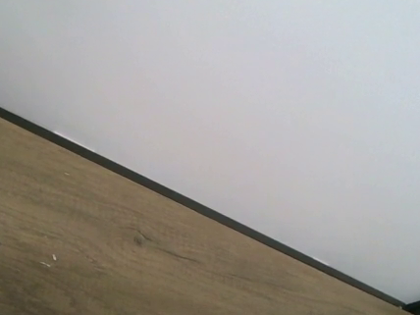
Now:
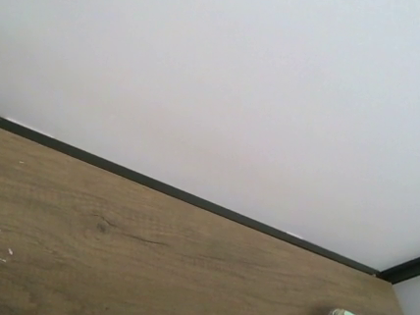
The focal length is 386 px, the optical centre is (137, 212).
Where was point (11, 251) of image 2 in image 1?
[55, 257]
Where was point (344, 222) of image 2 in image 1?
[372, 251]
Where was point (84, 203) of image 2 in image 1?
[123, 216]
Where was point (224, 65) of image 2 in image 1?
[265, 93]
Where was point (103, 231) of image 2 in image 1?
[139, 244]
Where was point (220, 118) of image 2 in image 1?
[257, 142]
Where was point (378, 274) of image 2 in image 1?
[404, 306]
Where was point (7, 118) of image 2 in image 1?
[54, 131]
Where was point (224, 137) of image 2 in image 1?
[259, 161]
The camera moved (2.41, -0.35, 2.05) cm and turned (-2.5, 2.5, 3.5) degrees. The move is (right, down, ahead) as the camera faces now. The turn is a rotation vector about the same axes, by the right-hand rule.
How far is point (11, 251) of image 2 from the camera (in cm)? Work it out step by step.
Same point in image 1: (55, 257)
Lens distortion: small
Corrected for the turn = (55, 257) rotated by (2.5, -2.5, -3.5) degrees = (40, 246)
Shift in x = 40 - 11 = 29 px
Pixels from centre = 40 - 137 = -97 px
Depth = (focal length * move right - pixels from centre * move ahead) / shift = (386 * 2.41 - (-97) * 2.05) / 29 = (930.26 - (-198.85)) / 29 = 1129.11 / 29 = 38.9 cm
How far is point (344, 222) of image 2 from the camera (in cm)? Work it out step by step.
Same point in image 1: (372, 251)
Lens distortion: small
Corrected for the turn = (372, 251) rotated by (2.5, -2.5, -3.5) degrees = (350, 220)
Shift in x = 350 - 344 = 6 px, too small to triangulate
Depth by eye ≈ 71.5 cm
